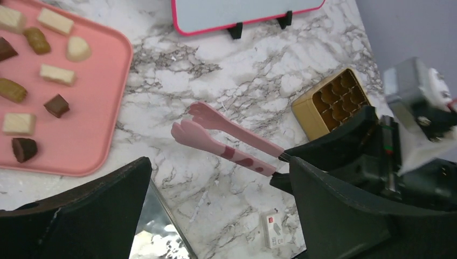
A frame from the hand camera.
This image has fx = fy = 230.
So which is further, the pink tray seen at (73, 137) or the pink-framed whiteboard? Format: JSON Answer: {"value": "pink-framed whiteboard"}
How wide does the chocolate seen at (57, 107) measure in millimetres? Roughly is fine. Format: JSON Answer: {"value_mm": 22}
I want to know how far the chocolate seen at (57, 107) is from the camera. Answer in millimetres. Roughly is fine. Format: JSON Answer: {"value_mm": 279}
